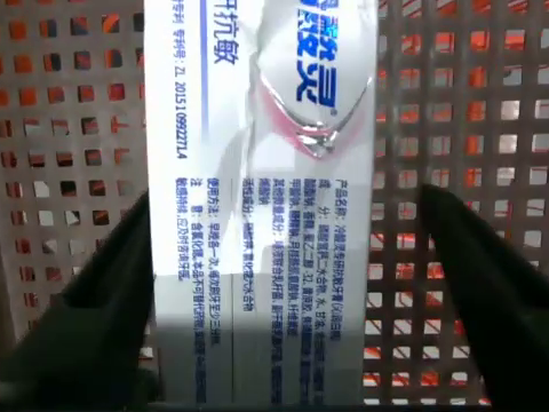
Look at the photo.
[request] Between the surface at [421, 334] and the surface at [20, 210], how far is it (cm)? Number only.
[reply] 16.0
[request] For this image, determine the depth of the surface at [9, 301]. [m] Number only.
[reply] 0.149
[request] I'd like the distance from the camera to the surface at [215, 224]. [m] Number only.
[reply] 0.073
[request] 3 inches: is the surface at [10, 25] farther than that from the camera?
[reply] Yes
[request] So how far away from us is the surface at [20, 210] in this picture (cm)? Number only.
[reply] 14.2
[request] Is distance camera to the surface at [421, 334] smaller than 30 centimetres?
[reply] Yes
